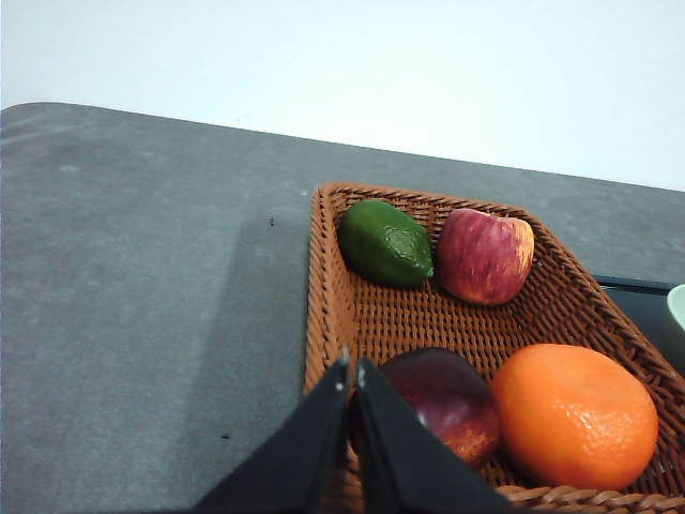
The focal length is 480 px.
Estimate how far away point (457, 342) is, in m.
0.34
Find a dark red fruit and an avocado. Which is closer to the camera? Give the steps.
Dark red fruit: at (444, 402), depth ≈ 20.7 cm
Avocado: at (385, 242), depth ≈ 35.7 cm
Compare the depths: 20.7 < 35.7
Answer: dark red fruit
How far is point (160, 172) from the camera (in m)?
0.52
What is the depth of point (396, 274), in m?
0.36
